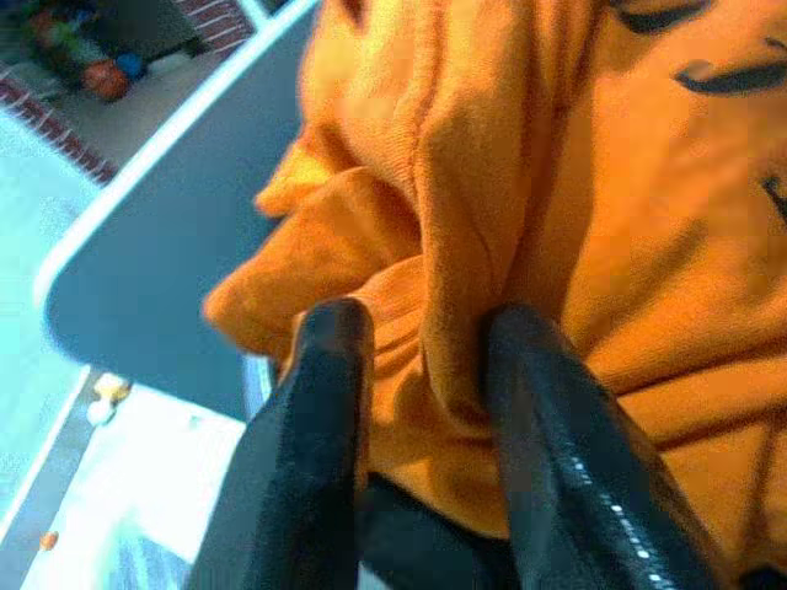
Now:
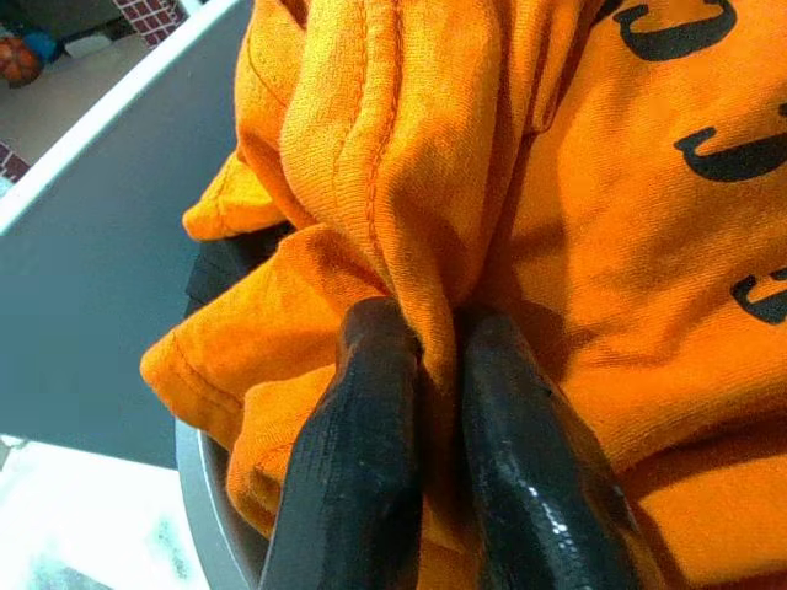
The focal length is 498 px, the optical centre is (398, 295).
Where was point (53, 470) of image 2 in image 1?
[132, 446]
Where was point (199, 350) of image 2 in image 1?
[258, 289]
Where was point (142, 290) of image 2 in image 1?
[215, 263]
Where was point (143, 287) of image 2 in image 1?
[216, 260]
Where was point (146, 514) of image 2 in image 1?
[211, 490]
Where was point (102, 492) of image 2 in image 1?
[173, 468]
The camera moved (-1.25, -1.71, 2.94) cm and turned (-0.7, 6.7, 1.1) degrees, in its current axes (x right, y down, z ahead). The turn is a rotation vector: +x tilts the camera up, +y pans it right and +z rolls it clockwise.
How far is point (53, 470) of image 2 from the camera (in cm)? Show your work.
In image 1: (132, 446)
Lens distortion: small
Without the rotation = (132, 446) rotated by (0.7, -6.7, -1.1) degrees = (56, 456)
Shift in y = 456 − 470 = -14 px
Pixels from centre = 456 − 295 = 161 px
Depth = (focal length × move down − pixels from centre × move ahead) / shift = (498 × (-1.71) − 161 × 2.94) / (-14) = (-851.58 − 473.34) / (-14) = -1324.92 / (-14) = 94.6 cm
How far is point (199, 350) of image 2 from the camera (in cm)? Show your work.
In image 1: (258, 289)
Lens distortion: small
Without the rotation = (258, 289) rotated by (0.7, -6.7, -1.1) degrees = (193, 286)
Shift in y = 286 − 350 = -64 px
Pixels from centre = 286 − 295 = -9 px
Depth = (focal length × move down − pixels from centre × move ahead) / shift = (498 × (-1.71) − (-9) × 2.94) / (-64) = (-851.58 − (-26.46)) / (-64) = -825.12 / (-64) = 12.9 cm
